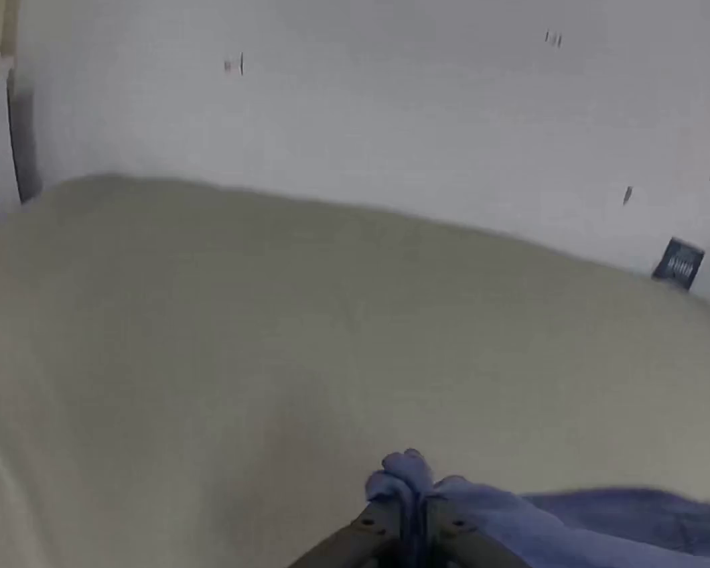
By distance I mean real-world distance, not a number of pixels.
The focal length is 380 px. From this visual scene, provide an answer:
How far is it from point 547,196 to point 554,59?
337 mm

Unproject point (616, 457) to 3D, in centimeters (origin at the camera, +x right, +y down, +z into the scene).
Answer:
(30.3, 19.7, 33.8)

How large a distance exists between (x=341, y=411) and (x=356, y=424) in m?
0.021

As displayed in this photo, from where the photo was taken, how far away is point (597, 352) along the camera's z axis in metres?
0.507

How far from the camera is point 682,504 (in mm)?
262

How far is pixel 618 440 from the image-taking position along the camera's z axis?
359 millimetres

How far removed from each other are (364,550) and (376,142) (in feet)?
2.744

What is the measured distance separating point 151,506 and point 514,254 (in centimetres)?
76.8

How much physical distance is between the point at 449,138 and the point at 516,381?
0.581m

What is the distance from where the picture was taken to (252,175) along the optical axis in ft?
2.857

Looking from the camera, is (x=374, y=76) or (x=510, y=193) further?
(x=510, y=193)

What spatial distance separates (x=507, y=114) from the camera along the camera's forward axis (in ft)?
2.476

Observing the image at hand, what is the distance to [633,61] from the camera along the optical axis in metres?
0.633

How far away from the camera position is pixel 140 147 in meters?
0.839

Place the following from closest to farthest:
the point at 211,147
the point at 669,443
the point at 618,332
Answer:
1. the point at 669,443
2. the point at 618,332
3. the point at 211,147

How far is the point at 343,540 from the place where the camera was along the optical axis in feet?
0.255

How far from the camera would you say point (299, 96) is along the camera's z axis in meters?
0.775

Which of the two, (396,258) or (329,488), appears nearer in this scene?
(329,488)

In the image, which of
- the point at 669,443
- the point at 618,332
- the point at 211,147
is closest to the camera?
the point at 669,443

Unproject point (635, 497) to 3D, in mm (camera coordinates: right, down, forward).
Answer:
(288, 216, 275)

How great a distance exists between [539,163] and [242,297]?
0.721m

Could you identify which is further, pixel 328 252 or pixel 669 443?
pixel 328 252

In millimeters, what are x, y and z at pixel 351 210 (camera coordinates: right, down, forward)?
(-9, -161, 828)
